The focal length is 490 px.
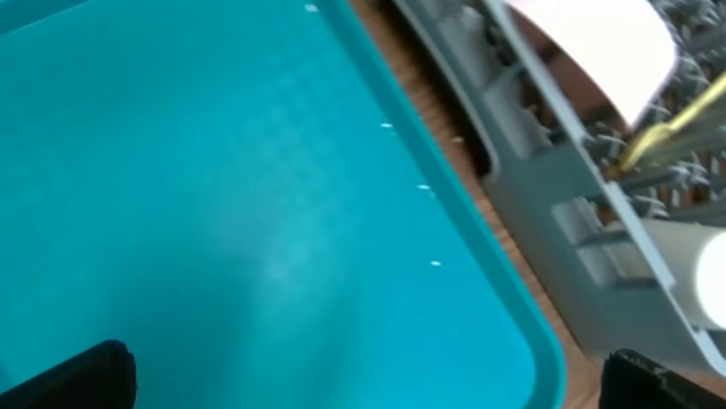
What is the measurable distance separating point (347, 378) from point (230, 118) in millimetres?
184

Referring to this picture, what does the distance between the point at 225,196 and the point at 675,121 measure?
0.330 meters

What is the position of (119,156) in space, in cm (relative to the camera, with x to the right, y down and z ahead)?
(-14.9, -3.0, 30.1)

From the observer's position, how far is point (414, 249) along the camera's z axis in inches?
13.26

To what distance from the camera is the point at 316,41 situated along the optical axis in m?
0.342

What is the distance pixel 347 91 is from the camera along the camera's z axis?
1.122 feet

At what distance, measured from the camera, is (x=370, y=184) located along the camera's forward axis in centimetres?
33.6

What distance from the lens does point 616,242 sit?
28.2cm

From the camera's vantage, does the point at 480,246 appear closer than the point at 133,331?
No

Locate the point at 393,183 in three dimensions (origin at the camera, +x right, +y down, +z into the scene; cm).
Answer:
(2.1, -1.5, 34.0)

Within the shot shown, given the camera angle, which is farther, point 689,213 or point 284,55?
point 689,213

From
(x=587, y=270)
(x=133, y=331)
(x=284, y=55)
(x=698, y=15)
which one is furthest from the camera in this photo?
(x=698, y=15)

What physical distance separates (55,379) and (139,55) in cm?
28.4

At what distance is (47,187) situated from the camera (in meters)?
0.289

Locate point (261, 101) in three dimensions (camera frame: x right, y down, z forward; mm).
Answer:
(-67, -69, 327)

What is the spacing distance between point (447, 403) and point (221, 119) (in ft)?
0.785

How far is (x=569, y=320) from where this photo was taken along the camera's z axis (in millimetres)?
354

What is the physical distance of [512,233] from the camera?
35.6cm

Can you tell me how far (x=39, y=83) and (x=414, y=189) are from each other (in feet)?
0.804

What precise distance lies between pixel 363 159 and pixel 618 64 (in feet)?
0.540

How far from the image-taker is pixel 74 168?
0.294 metres

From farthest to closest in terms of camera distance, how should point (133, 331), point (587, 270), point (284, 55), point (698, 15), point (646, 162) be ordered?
point (698, 15) → point (646, 162) → point (284, 55) → point (587, 270) → point (133, 331)

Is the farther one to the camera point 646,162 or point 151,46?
point 646,162
